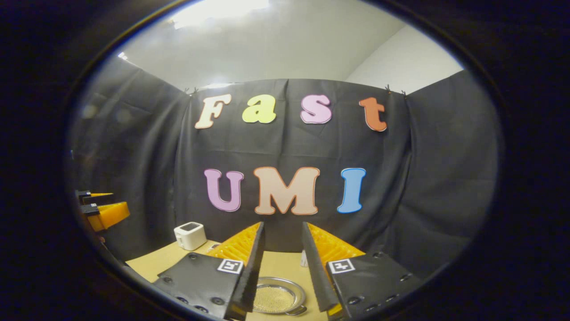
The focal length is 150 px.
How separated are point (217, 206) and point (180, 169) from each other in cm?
42.8

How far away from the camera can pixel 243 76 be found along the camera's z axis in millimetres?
2041

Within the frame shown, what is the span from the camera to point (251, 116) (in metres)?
0.86

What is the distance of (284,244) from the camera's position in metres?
0.78

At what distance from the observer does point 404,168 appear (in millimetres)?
781

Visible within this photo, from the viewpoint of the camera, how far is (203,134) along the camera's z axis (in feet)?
2.80

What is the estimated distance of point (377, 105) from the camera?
2.771ft

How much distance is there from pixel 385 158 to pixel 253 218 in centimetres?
96.7

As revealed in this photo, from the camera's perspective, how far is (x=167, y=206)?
0.72m

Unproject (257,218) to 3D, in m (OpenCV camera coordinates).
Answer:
(-0.171, 0.367, 0.779)

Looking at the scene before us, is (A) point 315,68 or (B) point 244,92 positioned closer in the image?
(B) point 244,92

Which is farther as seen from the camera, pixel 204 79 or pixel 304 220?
pixel 204 79

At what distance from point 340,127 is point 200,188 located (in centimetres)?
100.7

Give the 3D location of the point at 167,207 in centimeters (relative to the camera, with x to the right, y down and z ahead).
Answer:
(-85.8, 35.3, 72.3)

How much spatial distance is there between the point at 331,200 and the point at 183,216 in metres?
1.03

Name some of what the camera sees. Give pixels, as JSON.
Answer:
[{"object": "shallow metal pot", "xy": [277, 299]}]

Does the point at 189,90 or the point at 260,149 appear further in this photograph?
the point at 189,90

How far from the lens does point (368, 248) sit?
0.76 metres
